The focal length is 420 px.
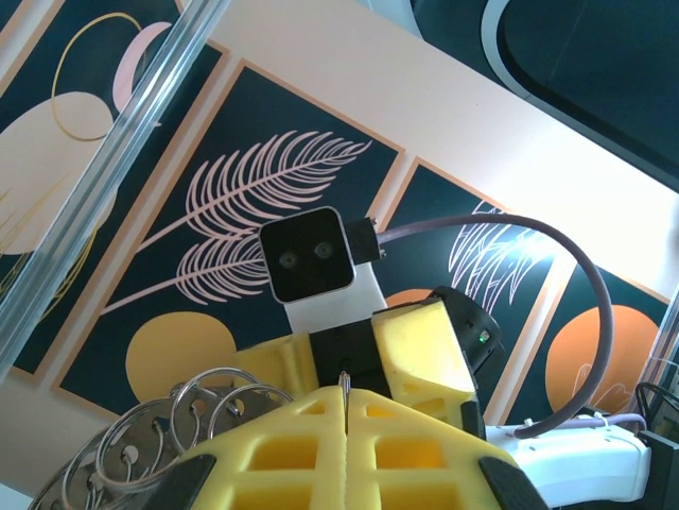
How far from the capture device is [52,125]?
1.754 ft

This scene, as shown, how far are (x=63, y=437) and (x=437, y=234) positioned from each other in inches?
27.52

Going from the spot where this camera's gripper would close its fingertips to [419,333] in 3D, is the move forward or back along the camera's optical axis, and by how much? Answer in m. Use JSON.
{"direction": "forward", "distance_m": 0.038}

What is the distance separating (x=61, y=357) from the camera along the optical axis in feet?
2.178

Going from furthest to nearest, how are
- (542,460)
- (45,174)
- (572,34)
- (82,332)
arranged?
1. (572,34)
2. (82,332)
3. (45,174)
4. (542,460)

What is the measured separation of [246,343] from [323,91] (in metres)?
0.454

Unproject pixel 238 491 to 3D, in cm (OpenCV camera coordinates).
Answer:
(-1.4, 3.3, 5.9)

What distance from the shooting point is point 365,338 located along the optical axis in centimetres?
19.5

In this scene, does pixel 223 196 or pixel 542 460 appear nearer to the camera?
pixel 542 460

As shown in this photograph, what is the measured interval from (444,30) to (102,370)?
7.605ft

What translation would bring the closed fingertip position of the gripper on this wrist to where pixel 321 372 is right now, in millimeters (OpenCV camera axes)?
(-8, 18, 99)

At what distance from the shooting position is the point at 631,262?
2.599 feet

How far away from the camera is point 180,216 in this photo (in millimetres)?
698

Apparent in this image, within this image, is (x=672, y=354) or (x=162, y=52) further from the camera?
(x=672, y=354)

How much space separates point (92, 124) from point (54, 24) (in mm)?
169

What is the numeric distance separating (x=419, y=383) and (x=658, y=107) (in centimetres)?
294.2

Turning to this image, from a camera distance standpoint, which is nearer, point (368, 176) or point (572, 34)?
point (368, 176)

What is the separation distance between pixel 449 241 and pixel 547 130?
0.952 feet

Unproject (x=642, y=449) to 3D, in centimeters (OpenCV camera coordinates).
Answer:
(25.9, 16.3, 35.3)

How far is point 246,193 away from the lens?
713mm

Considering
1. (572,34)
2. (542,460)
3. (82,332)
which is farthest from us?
(572,34)

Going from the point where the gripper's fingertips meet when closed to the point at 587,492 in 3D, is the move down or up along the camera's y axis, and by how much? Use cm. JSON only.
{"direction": "down", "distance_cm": 15.3}

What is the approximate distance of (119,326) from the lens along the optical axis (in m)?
0.677

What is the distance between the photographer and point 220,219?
2.314 feet

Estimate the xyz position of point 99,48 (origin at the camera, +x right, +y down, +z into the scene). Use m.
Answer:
(-0.311, -0.272, 0.541)

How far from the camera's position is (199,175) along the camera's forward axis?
0.705 m

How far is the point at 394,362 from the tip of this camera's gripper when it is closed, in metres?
0.033
